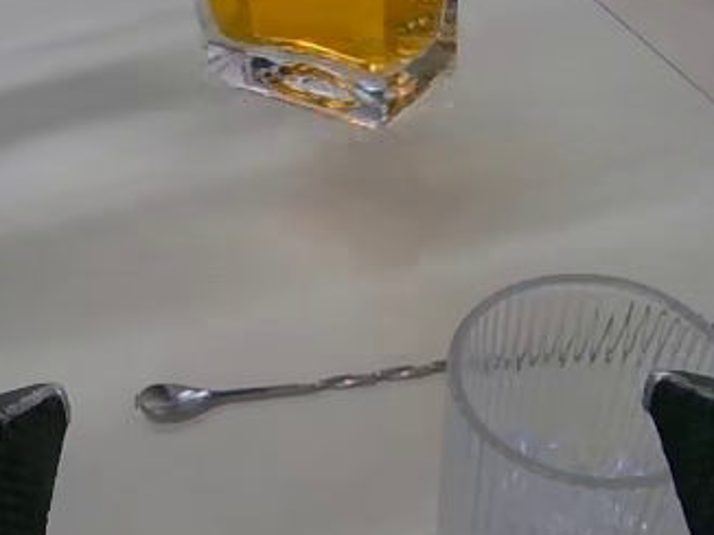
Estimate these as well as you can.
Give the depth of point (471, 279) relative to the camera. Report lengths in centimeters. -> Roughly 37 cm.
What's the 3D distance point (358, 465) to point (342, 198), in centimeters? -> Roughly 15 cm.
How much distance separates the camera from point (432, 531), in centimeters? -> Roughly 28 cm.
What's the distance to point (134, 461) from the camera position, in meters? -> Roughly 0.30 m.
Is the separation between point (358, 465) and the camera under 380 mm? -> Yes.
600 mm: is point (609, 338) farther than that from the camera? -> No.
